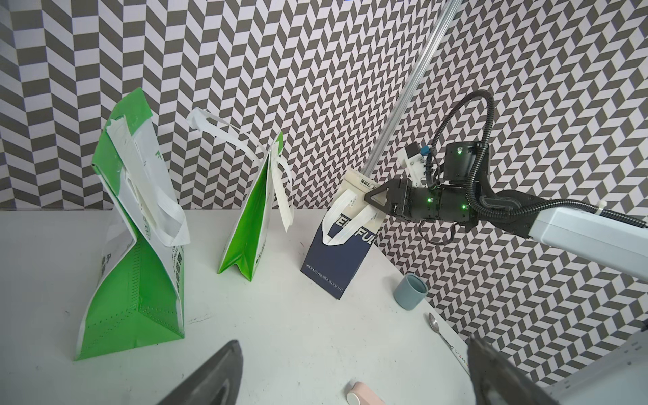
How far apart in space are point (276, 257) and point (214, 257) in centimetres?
13.7

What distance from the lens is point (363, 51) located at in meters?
0.595

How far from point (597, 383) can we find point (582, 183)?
41.6 cm

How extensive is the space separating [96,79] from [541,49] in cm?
90.5

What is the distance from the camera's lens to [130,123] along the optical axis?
0.788 feet

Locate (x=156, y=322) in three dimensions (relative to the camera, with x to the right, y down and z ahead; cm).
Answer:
(-25.3, 13.3, 30.4)

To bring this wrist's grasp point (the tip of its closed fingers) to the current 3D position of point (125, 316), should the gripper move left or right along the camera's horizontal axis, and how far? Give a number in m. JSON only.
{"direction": "left", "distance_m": 0.270}

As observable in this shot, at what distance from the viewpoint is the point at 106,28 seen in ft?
1.061

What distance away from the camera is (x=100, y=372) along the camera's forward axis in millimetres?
277

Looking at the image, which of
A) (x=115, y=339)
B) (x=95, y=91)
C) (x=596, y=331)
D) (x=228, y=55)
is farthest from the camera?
(x=596, y=331)

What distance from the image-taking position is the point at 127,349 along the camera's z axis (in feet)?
0.996

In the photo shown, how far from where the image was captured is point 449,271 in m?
0.730

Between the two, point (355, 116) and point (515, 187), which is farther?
point (355, 116)

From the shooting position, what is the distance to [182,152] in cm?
48.7

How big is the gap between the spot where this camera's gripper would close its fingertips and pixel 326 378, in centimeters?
37.0

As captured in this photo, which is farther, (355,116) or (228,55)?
(355,116)

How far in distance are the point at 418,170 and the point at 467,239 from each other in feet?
1.277

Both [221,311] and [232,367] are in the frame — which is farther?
[221,311]

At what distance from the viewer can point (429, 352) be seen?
1.851 ft

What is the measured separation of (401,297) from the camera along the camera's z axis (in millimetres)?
625

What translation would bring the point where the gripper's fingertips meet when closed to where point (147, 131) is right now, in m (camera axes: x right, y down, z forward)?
(-0.238, -0.147, 0.179)

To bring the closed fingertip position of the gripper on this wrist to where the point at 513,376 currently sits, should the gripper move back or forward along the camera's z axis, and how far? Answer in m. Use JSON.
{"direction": "back", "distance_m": 0.026}

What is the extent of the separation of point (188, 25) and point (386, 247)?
77.3 centimetres

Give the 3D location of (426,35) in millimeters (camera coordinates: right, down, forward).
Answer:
(255, -527, 700)

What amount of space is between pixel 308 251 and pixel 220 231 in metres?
0.219

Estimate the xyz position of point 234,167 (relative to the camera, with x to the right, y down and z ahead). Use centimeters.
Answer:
(-27.9, -11.9, 57.6)

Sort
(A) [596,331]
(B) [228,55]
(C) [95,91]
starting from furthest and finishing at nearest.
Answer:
(A) [596,331] → (B) [228,55] → (C) [95,91]
